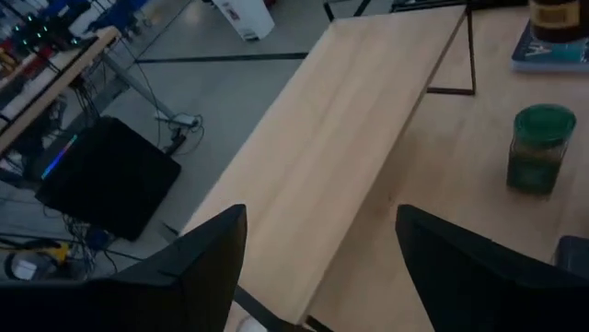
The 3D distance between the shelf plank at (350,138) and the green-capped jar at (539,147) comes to 17.5 centimeters.
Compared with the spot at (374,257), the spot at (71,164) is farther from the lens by 124.1 centimeters.
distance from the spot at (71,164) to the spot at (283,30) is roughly 191.8 centimeters
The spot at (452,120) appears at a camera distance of 44.5 centimeters.
